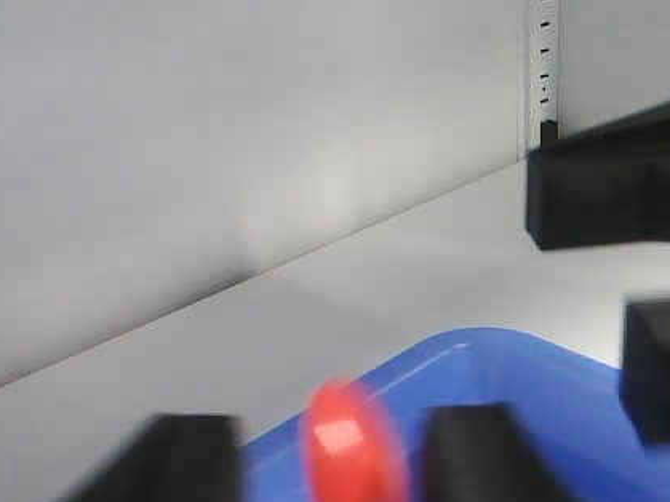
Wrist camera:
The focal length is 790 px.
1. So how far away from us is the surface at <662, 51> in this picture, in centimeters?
I'd estimate 56.2 centimeters.
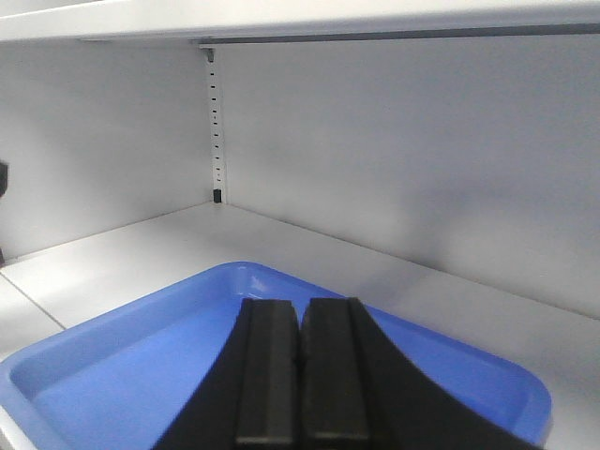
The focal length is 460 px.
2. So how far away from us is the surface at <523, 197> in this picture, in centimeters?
I'd estimate 48.4 centimeters.
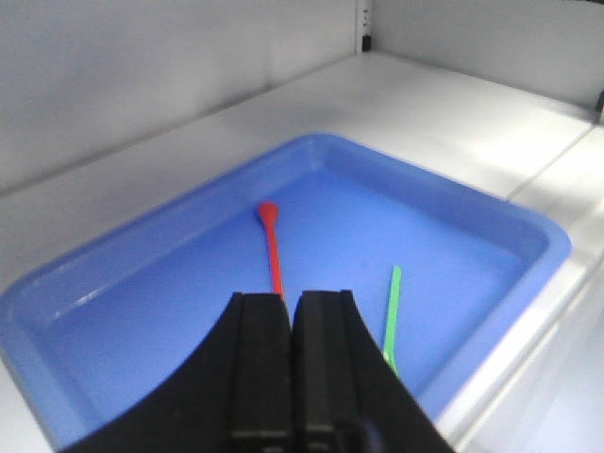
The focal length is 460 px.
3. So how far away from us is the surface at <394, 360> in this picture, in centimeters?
I'd estimate 29.0 centimeters.
